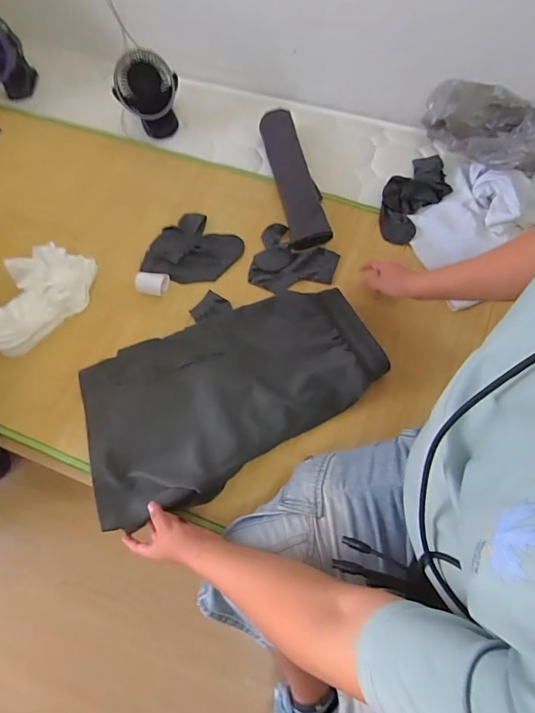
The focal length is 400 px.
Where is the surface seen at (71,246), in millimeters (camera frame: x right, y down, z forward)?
(-459, -258, 929)

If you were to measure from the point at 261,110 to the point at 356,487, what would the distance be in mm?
989

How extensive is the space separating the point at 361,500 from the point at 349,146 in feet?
2.890

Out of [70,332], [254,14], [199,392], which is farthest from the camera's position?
[254,14]

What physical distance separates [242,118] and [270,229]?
0.405 meters

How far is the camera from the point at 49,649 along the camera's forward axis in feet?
2.995

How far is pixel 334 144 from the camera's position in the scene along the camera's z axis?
102.5cm

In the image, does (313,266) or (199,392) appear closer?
(199,392)

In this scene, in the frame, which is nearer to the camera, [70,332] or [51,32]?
[70,332]

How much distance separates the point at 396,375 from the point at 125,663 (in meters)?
0.882

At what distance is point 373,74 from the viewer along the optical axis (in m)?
1.176

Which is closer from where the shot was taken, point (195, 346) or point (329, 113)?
point (195, 346)

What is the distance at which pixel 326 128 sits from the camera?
40.98 inches

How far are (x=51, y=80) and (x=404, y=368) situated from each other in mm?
1301

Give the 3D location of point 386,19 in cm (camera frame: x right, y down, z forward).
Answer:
(31.7, -89.8, 105.8)

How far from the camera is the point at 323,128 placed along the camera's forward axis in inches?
41.03

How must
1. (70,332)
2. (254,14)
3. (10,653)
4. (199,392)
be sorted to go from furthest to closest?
(254,14), (10,653), (70,332), (199,392)

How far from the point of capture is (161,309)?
2.794 ft

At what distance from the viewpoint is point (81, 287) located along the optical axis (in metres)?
0.842

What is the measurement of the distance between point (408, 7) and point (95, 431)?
1.241 meters

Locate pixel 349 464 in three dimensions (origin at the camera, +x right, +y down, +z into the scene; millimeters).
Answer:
(124, 162, 598)

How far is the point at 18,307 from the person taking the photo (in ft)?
2.562

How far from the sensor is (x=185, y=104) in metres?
1.068
